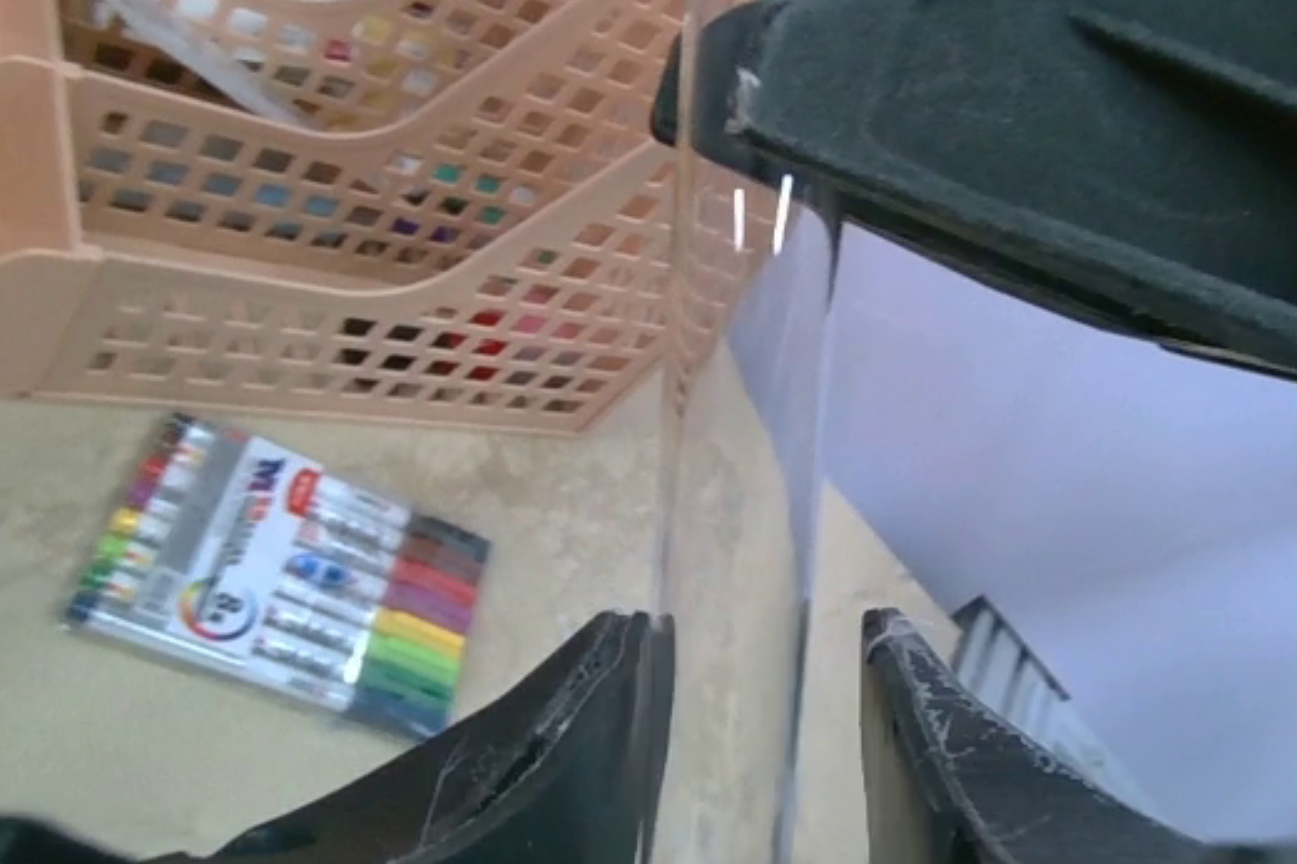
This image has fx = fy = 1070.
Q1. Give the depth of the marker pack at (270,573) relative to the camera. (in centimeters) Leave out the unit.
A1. 40.7

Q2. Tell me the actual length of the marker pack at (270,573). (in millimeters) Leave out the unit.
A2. 139

